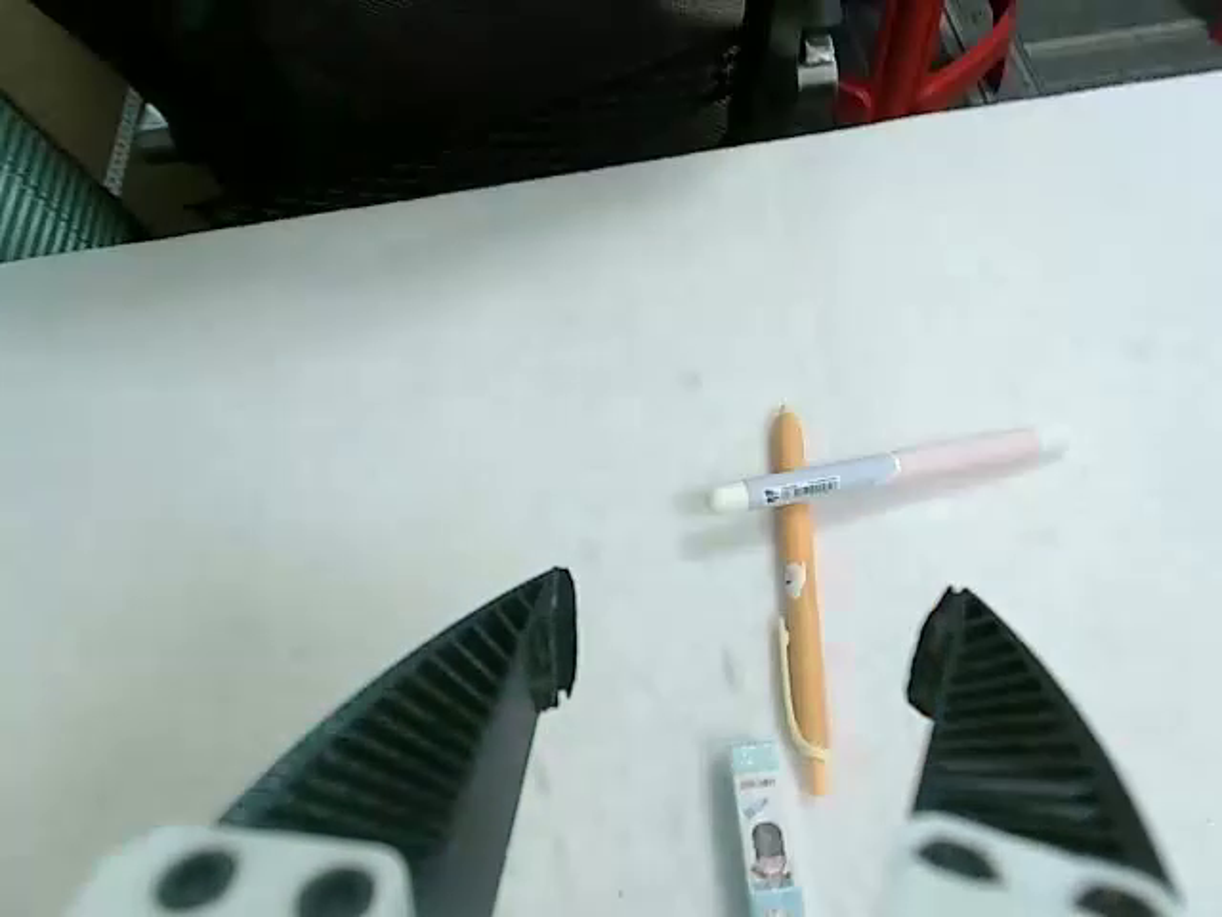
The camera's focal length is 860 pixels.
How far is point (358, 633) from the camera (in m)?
0.326
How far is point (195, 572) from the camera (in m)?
0.341
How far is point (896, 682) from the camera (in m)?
0.317
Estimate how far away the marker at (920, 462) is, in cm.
34.3
